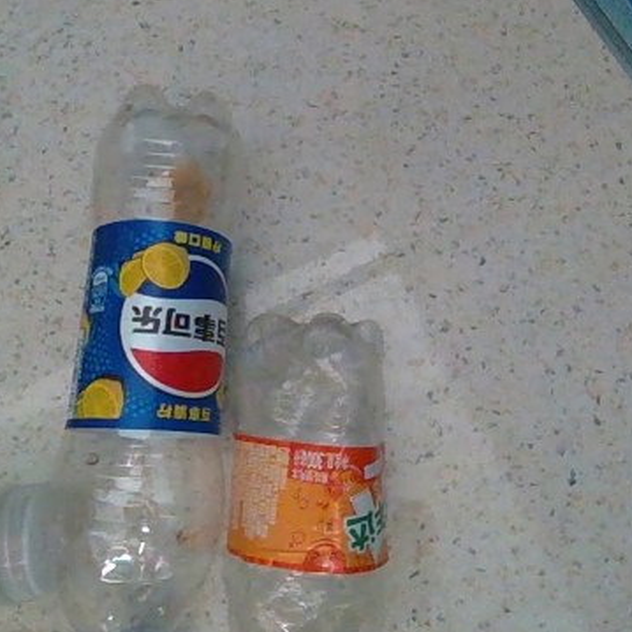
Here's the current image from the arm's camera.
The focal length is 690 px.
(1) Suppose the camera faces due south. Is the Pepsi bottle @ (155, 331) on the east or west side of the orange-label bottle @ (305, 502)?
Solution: east
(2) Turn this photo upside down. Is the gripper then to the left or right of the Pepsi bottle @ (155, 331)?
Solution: left
